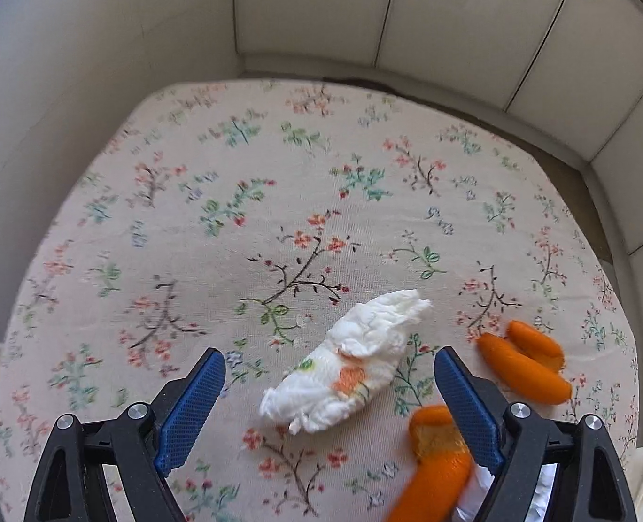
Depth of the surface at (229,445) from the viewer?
4.8 inches
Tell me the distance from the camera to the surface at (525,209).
8.2 inches
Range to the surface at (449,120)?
9.6 inches
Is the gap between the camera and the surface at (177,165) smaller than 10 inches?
Yes
